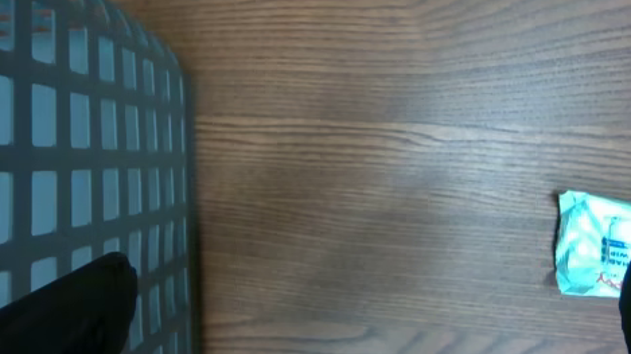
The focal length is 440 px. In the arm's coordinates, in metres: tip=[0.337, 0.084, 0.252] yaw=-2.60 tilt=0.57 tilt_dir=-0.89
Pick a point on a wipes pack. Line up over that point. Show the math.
Wipes pack: at (610, 228)
Where the gripper would land: (392, 200)
Gap right in the image ≈ 0.158 m
Gap up in the image ≈ -0.015 m
Image right, in the arm's axes = (cos(yaw), sin(yaw)) = (cos(-2.60), sin(-2.60)) = (-0.857, -0.516)
Image up, in the arm's axes = (-sin(yaw), cos(yaw)) = (0.516, -0.857)
Move = gap right × image right + gap up × image up = 0.158 × (-0.857, -0.516) + (-0.015) × (0.516, -0.857) = (-0.143, -0.069) m
New position = tip + move = (0.337, 0.084) + (-0.143, -0.069) = (0.194, 0.015) m
Distance to move = √((-0.143)² + (-0.069)²) = 0.159 m
Already lined up (within 0.02 m)? 0.159 ≥ 0.02, so no
